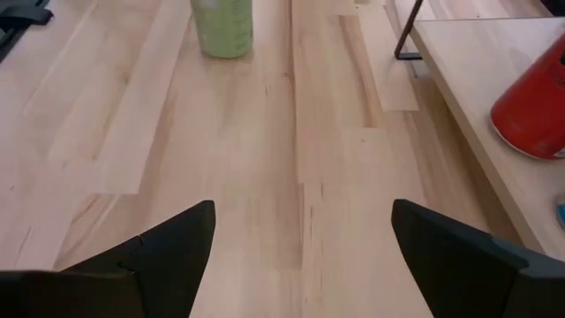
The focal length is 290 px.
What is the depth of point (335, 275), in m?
0.215
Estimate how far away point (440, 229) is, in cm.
8.0
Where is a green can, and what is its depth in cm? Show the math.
Position in the image: (222, 16)
Edge pixels: (197, 29), (252, 29)
Span in the image = 252 - 197 = 55 px
Real span ≈ 5.9 cm
Distance from the camera = focal length · real span / span in the image = 290 · 5.9 / 55 = 31.1 cm
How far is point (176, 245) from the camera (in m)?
0.075
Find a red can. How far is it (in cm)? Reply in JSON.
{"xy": [528, 109], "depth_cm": 20.4}
